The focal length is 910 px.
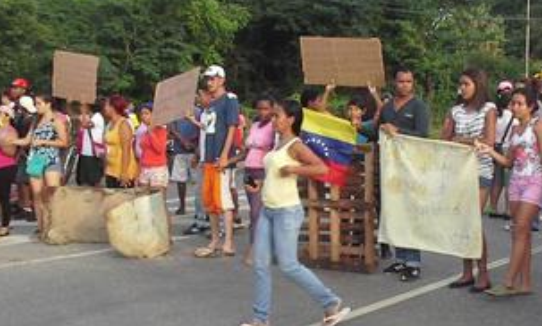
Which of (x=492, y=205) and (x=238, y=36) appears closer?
(x=492, y=205)

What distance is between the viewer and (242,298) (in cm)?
743

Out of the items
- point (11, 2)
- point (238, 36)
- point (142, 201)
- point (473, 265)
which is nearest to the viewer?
point (473, 265)

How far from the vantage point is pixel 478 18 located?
160 feet

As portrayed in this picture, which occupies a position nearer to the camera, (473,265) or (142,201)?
(473,265)

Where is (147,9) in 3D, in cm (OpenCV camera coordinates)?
(-408, -506, 3090)

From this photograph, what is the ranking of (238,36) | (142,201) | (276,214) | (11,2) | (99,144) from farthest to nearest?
1. (238,36)
2. (11,2)
3. (99,144)
4. (142,201)
5. (276,214)

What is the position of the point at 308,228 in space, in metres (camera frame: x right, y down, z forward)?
(0.37, 0.64, 8.87)

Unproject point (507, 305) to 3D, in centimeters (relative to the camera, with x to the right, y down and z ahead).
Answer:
(187, 112, 707)

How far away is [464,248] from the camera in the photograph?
25.0 feet

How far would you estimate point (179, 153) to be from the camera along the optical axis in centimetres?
1249

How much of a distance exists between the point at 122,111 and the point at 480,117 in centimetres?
493

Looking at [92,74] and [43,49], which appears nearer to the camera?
[92,74]

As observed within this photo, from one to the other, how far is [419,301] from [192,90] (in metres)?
3.55

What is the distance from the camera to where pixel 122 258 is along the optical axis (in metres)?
9.47

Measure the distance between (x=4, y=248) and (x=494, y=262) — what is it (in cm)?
534

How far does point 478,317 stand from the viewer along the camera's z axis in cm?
668

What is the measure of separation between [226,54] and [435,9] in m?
9.91

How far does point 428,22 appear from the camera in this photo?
41.9m

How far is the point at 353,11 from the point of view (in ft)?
128

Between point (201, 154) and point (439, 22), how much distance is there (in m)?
35.0

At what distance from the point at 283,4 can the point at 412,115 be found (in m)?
31.6

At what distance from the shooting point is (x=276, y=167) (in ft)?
20.6
